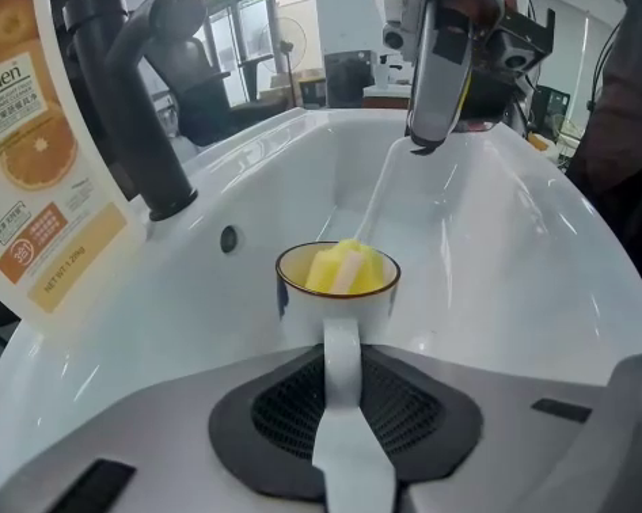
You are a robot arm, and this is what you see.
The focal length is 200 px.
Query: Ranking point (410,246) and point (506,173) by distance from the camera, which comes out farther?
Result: Point (410,246), by depth.
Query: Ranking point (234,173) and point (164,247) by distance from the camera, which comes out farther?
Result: Point (234,173), by depth.
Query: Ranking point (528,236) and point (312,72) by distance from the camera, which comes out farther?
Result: Point (312,72), by depth.
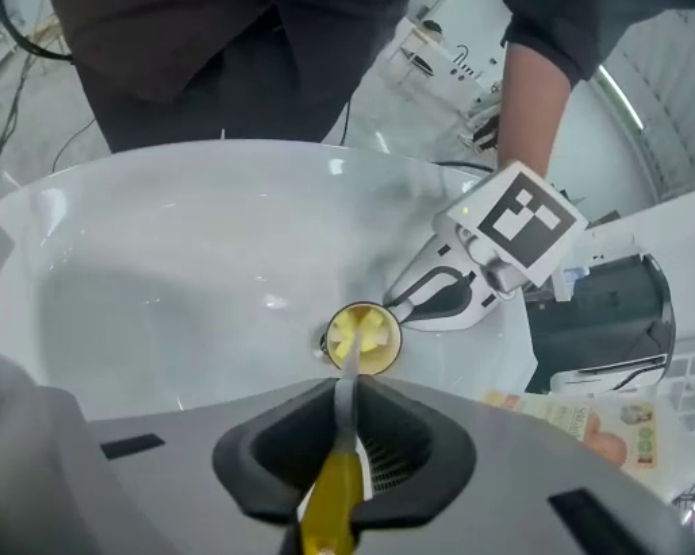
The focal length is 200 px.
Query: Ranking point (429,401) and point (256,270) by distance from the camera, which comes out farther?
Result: Point (256,270), by depth.
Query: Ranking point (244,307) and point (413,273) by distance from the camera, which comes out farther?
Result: Point (244,307), by depth.
